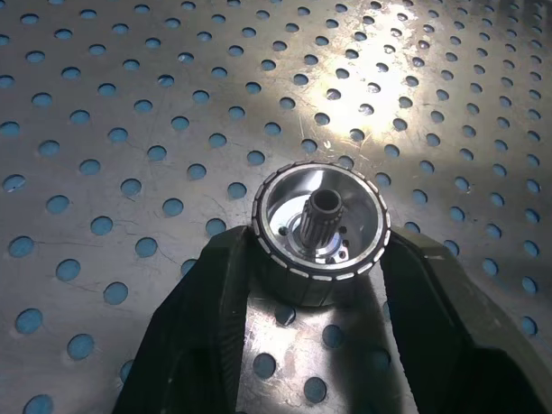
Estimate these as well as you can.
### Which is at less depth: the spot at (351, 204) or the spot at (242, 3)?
The spot at (351, 204).

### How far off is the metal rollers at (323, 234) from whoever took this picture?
About 9.5 cm.

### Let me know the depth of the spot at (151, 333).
About 6.9 cm.

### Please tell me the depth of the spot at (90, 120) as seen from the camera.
About 12.0 cm.

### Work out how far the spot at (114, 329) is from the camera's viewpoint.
About 9.2 cm.

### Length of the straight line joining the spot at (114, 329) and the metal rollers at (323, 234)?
About 6.0 cm.

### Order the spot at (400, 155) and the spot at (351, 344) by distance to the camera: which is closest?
The spot at (351, 344).

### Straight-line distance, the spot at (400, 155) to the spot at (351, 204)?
About 4.5 cm.

